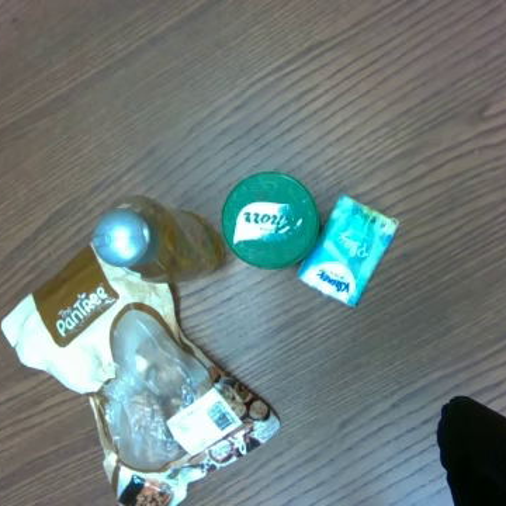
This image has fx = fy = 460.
Operator: lateral offset of the teal wipes packet from the gripper fingers?
Robot: Right by 90 millimeters
Operator: My fingers vs the green-lidded jar: how far apart, left to right?
Robot: Right by 31 millimeters
Operator: The teal wipes packet: how far in front of the fingers, along the direction the hand points?
Robot: About 244 millimeters
Operator: Advance the TCP 500 millimeters along its approach direction: would it remain short of the green-lidded jar? Answer yes or no.
Robot: No
